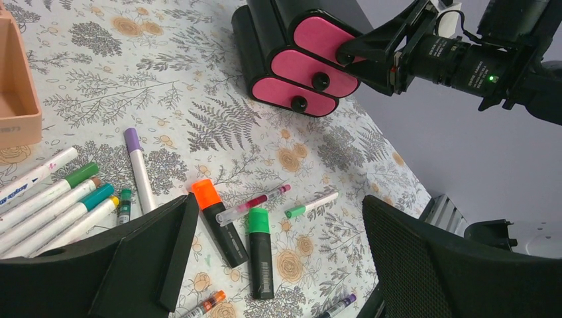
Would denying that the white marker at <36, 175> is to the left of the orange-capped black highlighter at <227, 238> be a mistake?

yes

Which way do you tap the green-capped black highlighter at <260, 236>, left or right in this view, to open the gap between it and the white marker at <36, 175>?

right

